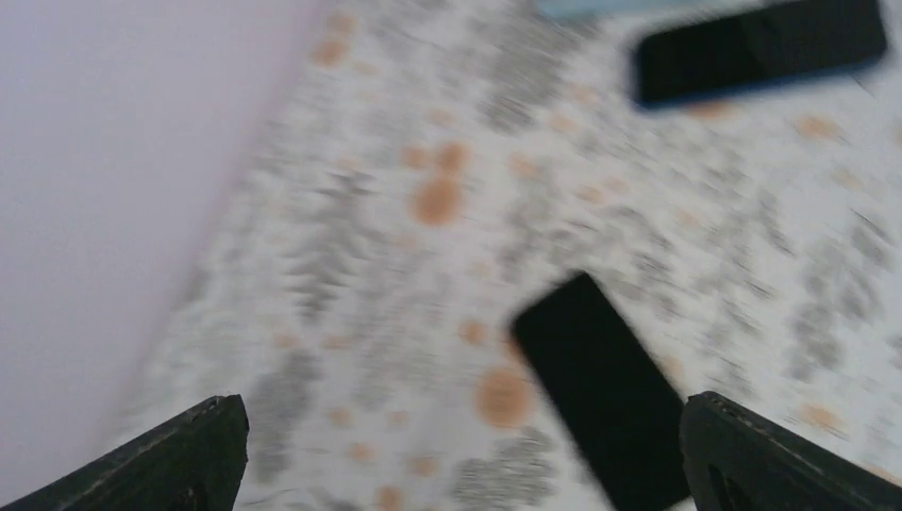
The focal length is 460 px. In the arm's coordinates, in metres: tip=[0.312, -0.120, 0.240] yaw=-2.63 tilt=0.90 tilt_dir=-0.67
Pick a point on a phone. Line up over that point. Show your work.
Phone: at (618, 404)
Where the gripper would land: (623, 430)
Error right in the picture: about -0.001 m
Error up in the picture: about 0.015 m
Picture right, in the arm's axes = (cos(yaw), sin(yaw)) = (cos(-2.63), sin(-2.63)) = (-0.872, -0.490)
Picture up, in the arm's axes = (-sin(yaw), cos(yaw)) = (0.490, -0.872)
Move = error right * picture right + error up * picture up = -0.001 * (-0.872, -0.490) + 0.015 * (0.490, -0.872) = (0.008, -0.013) m
Target = tip + move = (0.312, -0.120) + (0.008, -0.013) = (0.320, -0.133) m
Length of the move = sqrt(0.008^2 + (-0.013)^2) = 0.015 m
Lined up before the move (within 0.02 m)? 0.015 < 0.02, so yes
